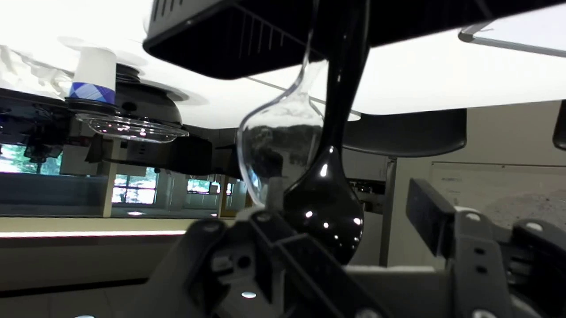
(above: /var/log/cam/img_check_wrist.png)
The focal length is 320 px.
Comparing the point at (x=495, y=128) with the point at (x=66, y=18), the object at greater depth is the point at (x=495, y=128).
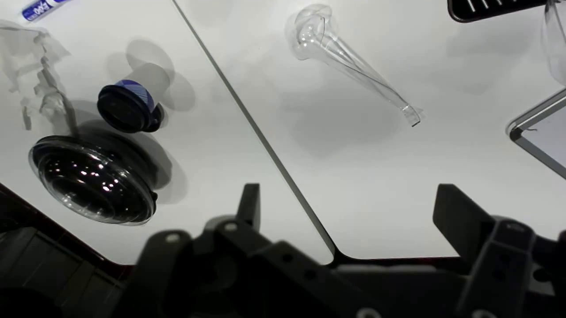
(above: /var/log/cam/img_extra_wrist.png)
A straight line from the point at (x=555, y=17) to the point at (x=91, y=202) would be 0.78 meters long.
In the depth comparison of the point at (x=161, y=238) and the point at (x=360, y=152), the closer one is the point at (x=161, y=238).
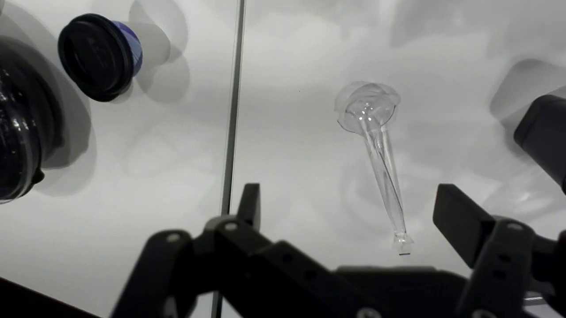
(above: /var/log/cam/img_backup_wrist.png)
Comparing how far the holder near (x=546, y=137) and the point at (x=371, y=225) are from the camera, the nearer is the holder near (x=546, y=137).
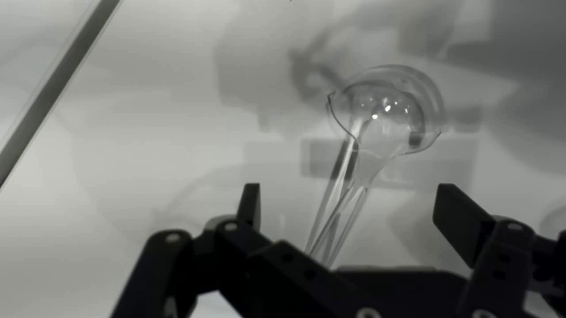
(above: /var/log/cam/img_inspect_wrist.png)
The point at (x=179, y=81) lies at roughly 0.21 meters from the camera.
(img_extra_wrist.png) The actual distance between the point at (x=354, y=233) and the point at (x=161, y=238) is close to 0.67 meters.
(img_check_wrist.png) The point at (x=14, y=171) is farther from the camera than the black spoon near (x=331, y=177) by 4.60 meters.
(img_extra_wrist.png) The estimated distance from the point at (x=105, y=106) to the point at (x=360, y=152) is 0.40 meters.
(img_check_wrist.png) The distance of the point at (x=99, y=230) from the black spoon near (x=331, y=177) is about 5.15 meters.
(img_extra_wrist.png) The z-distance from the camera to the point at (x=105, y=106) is 0.46 meters.
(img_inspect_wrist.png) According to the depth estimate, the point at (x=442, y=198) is 0.15 meters from the camera.
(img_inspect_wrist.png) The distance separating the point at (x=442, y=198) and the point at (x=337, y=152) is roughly 0.07 meters.
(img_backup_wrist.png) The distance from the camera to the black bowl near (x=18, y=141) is 0.41 meters.
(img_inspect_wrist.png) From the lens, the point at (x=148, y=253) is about 0.10 meters away.
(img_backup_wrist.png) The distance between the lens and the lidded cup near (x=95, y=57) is 0.32 meters.
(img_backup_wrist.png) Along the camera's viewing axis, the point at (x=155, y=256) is 0.10 meters out.
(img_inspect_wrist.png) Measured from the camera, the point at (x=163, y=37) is 0.20 meters away.
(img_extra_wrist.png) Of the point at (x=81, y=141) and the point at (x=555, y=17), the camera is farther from the point at (x=81, y=141).
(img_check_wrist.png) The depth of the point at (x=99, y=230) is 4.49 meters.
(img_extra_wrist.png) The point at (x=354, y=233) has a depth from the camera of 0.73 meters.
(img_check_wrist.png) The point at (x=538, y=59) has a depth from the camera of 0.38 meters.
